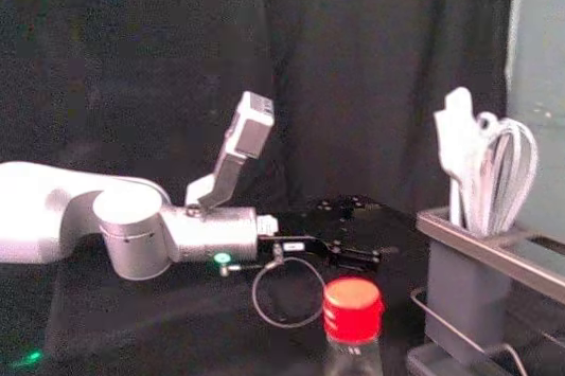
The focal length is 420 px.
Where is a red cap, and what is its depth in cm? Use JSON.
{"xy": [352, 302], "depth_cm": 21.1}
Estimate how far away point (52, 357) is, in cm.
44.2
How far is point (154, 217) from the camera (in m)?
0.392
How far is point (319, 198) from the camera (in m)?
0.940
